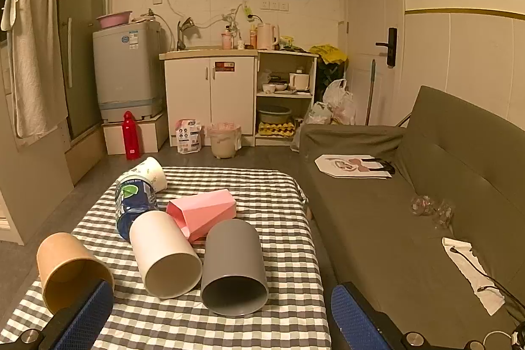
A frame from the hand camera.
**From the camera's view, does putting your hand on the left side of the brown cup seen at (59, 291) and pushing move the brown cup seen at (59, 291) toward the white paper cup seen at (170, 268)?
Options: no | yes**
yes

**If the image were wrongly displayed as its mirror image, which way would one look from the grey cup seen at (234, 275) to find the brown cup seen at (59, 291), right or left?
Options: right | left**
right

